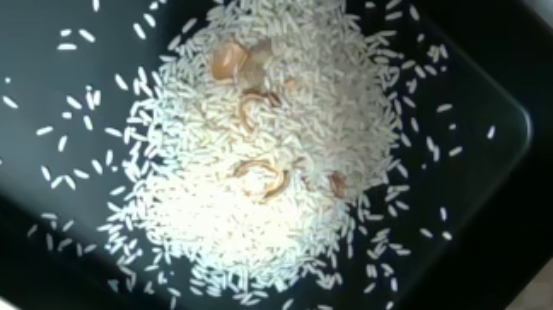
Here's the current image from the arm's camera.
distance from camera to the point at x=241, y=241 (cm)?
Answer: 23.5
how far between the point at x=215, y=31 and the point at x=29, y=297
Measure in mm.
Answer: 123
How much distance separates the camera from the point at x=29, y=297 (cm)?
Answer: 18.9
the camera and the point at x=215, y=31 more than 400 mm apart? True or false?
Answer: false
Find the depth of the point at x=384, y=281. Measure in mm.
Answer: 257
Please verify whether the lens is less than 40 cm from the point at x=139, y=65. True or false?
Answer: true
